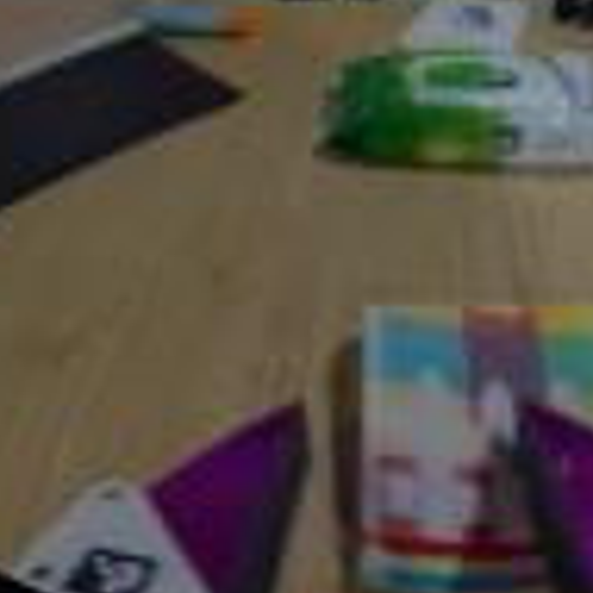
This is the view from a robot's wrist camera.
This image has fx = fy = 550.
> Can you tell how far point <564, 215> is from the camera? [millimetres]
297
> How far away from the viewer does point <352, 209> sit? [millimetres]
314
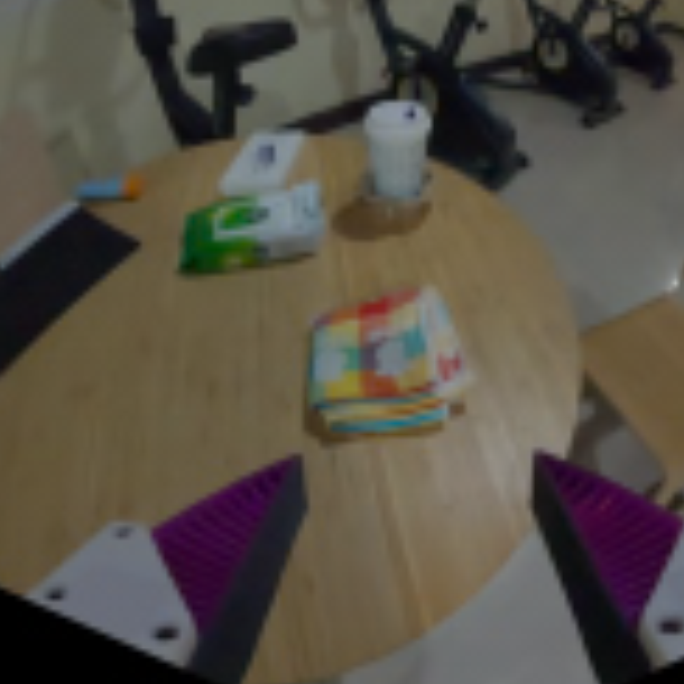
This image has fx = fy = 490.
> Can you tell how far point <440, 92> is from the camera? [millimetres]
1934
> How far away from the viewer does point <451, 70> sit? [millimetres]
1845
